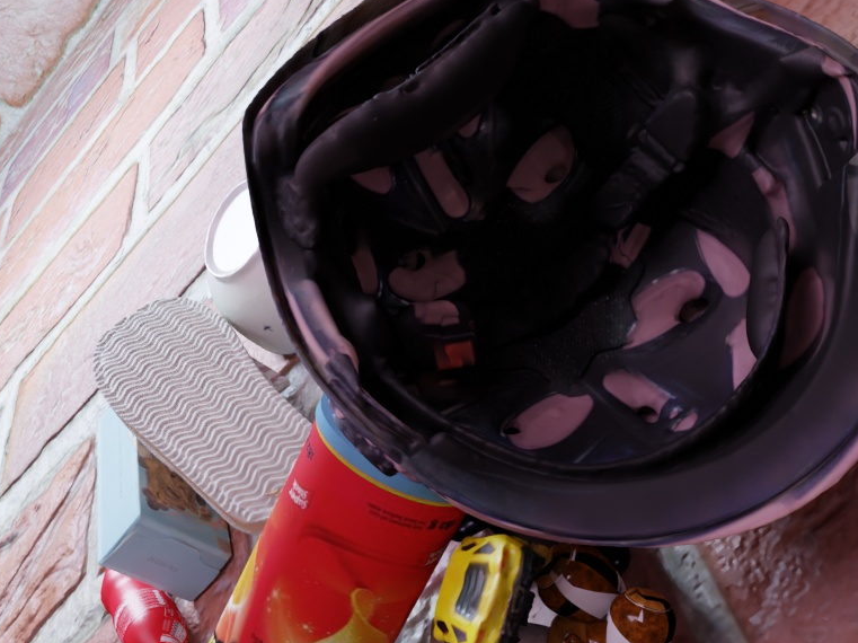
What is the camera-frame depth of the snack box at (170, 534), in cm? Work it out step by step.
Opposite edges: (96, 430), (229, 560)
True size across the line of sight ≈ 13.5 cm
Apparent size = √((229 − 96)² + (560 − 430)²) = 186 px
Focal length ≈ 1030 px
Depth = focal length × true size ÷ apparent size = 1030 × 13.5 ÷ 186 = 74.8 cm
